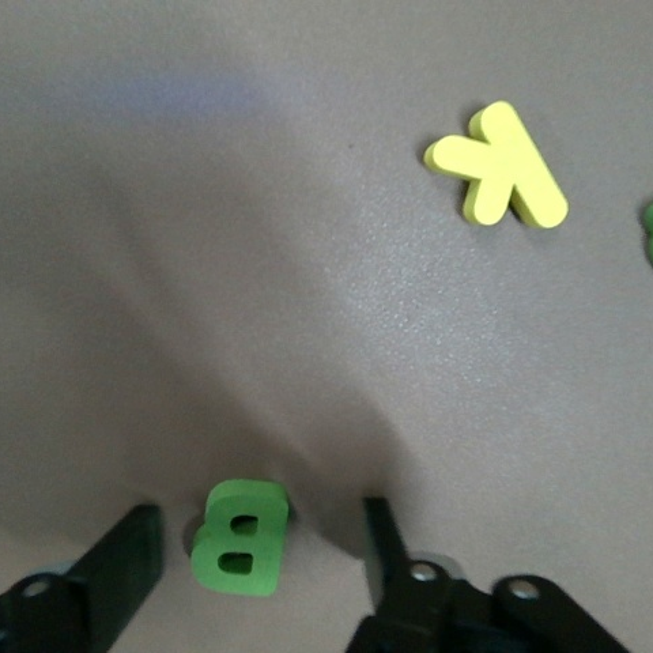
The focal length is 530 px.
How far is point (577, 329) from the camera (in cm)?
14.3
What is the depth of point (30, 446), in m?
0.140
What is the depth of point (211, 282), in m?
0.134
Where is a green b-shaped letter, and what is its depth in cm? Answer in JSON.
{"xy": [241, 536], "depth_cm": 14.1}
